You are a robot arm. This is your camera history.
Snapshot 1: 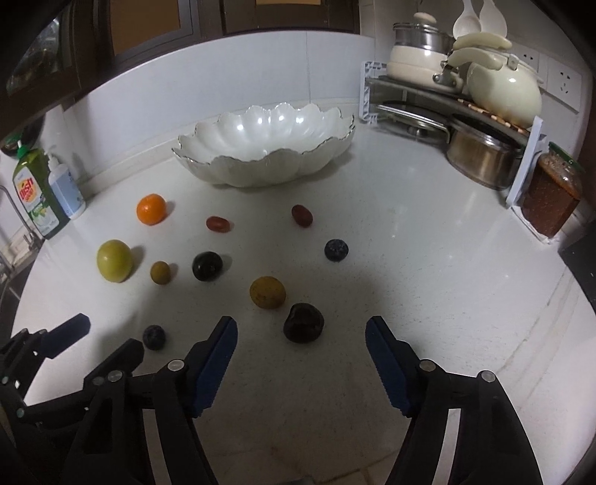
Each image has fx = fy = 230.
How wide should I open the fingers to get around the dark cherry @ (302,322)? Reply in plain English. That'd be about 0.026 m.
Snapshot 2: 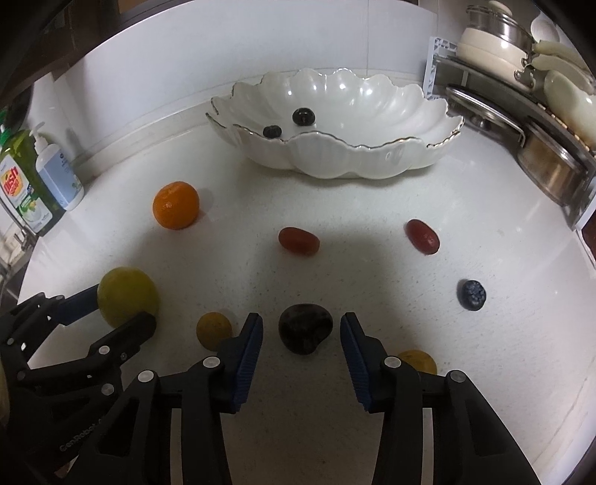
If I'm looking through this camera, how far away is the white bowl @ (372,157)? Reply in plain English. Estimated at 0.144 m.
